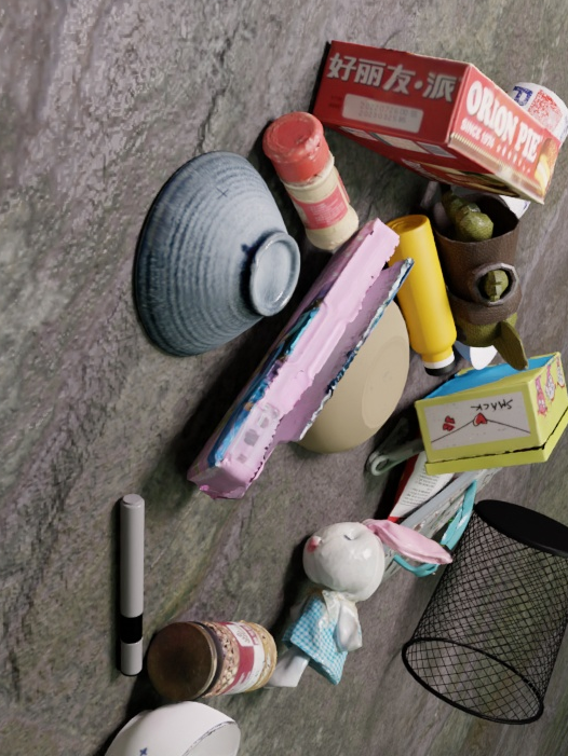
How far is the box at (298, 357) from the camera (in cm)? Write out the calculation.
Opposite edges: (394, 231), (215, 498)
Physical span ≈ 23.4 cm
Apparent span = √((394 - 215)² + (498 - 231)²) = 321 px
Focal length ≈ 990 px
Depth = focal length · physical span / apparent span = 990 · 23.4 / 321 = 72.2 cm
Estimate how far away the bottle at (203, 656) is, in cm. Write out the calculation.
Opposite edges: (145, 665), (277, 652)
Physical span ≈ 10.1 cm
Apparent span = √((277 - 145)² + (665 - 652)²) = 133 px
Depth = focal length · physical span / apparent span = 990 · 10.1 / 133 = 75.2 cm
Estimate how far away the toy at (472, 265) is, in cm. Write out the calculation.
Opposite edges: (472, 193), (481, 367)
Physical span ≈ 16.0 cm
Apparent span = √((481 - 472)² + (367 - 193)²) = 174 px
Depth = focal length · physical span / apparent span = 990 · 16.0 / 174 = 91.0 cm
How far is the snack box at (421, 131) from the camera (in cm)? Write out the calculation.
Opposite edges: (314, 88), (560, 149)
Physical span ≈ 19.9 cm
Apparent span = √((560 - 314)² + (149 - 88)²) = 253 px
Depth = focal length · physical span / apparent span = 990 · 19.9 / 253 = 77.9 cm
